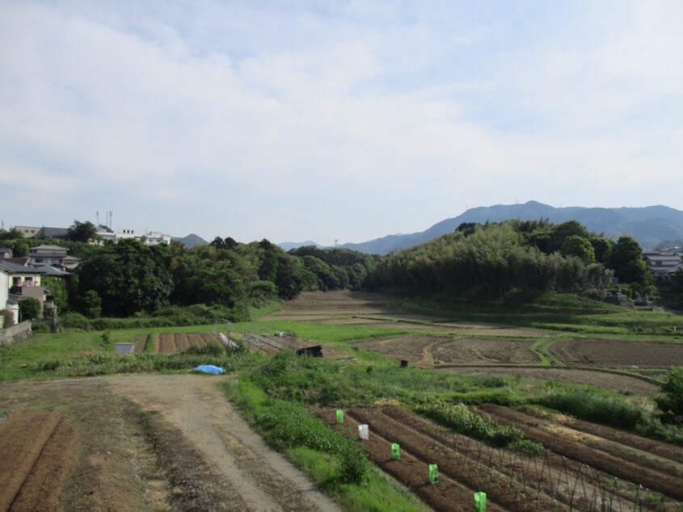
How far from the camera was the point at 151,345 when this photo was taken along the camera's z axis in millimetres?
32415

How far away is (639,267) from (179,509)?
65.1m

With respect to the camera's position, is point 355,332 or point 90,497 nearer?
point 90,497

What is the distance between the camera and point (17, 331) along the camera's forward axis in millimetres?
29390

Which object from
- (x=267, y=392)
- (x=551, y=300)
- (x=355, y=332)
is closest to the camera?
(x=267, y=392)

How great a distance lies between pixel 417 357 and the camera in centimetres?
3037

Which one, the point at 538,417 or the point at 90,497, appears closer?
the point at 90,497

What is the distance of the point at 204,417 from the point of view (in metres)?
12.6

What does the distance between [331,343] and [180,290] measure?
24.6 m

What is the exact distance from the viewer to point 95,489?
24.8 feet

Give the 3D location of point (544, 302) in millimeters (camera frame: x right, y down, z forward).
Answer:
(20870, 4794, 50950)

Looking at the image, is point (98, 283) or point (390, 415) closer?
point (390, 415)

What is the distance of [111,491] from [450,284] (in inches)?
2396

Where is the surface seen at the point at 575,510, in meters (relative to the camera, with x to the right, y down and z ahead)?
(3.41, 3.73, 7.23)

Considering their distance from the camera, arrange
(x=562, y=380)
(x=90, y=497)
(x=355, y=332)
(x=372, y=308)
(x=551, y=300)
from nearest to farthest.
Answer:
(x=90, y=497) → (x=562, y=380) → (x=355, y=332) → (x=551, y=300) → (x=372, y=308)

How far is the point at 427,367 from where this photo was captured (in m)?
26.1

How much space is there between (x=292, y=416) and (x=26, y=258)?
50.6m

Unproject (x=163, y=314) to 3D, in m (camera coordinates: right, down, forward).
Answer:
(-16.48, 5.45, 45.95)

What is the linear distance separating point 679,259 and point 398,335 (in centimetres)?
6041

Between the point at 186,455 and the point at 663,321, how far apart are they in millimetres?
43816

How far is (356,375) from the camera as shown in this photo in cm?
1815

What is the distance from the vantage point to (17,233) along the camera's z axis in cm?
7879

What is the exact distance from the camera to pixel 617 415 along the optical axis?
39.6ft
